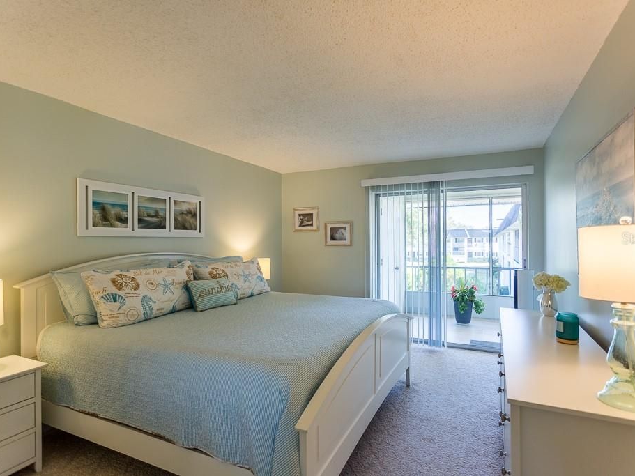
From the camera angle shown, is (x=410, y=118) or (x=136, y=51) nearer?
(x=136, y=51)

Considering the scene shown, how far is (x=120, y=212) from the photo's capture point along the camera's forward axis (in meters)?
2.90

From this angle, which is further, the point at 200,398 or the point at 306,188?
the point at 306,188

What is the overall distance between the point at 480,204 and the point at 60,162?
18.7ft

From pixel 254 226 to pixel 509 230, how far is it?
13.9 ft

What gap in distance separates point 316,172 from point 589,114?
11.0 ft

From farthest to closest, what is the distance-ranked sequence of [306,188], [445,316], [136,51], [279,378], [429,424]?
[306,188]
[445,316]
[429,424]
[136,51]
[279,378]

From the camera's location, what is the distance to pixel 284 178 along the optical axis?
5042 mm

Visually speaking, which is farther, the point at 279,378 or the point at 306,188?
the point at 306,188

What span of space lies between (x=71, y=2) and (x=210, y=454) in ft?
6.99

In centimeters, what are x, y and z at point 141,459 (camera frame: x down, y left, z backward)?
(119, 95, -180)

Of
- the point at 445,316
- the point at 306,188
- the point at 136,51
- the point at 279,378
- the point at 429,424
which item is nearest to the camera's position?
the point at 279,378

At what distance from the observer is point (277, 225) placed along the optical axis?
4.95 metres

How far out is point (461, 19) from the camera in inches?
60.0

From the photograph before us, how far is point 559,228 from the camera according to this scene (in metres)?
2.66

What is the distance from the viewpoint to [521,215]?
3.79 meters

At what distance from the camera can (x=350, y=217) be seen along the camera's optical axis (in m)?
4.58

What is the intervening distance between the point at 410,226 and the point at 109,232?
10.8 feet

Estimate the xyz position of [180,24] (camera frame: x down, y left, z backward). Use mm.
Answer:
(-1035, 664, -1611)

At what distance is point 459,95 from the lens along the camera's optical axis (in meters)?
2.35

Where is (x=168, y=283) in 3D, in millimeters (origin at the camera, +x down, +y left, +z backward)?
(365, 1182, -2643)

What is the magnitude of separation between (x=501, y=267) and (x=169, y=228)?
5.17 meters

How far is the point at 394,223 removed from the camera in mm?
4323
